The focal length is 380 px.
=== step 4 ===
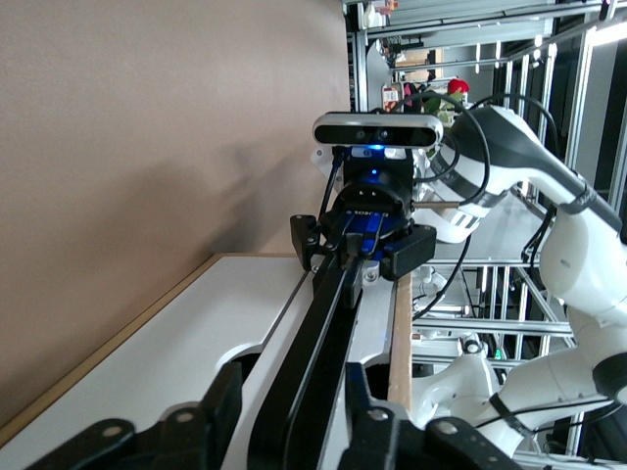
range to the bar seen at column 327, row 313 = 0.222 meters
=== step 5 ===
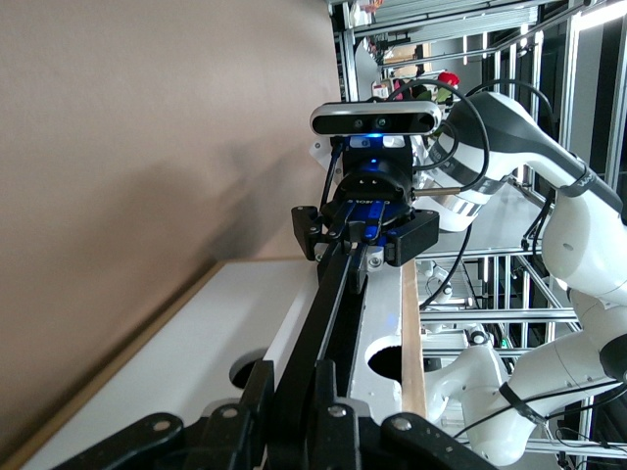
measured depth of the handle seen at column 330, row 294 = 0.211 meters
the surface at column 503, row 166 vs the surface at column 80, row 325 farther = the surface at column 503, row 166
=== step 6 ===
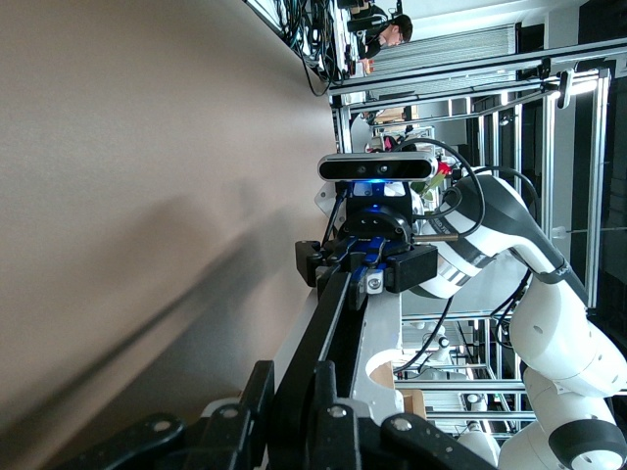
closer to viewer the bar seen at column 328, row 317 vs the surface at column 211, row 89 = the bar seen at column 328, row 317
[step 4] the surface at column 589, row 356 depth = 0.599 meters
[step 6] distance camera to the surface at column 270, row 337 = 0.566 meters
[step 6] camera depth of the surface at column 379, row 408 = 0.197 meters
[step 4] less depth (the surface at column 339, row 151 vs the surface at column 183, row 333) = the surface at column 183, row 333
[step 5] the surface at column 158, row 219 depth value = 0.323 meters
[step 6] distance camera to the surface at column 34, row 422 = 0.199 meters
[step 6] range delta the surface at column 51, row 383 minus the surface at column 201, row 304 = -0.169 meters
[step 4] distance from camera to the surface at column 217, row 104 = 0.424 meters
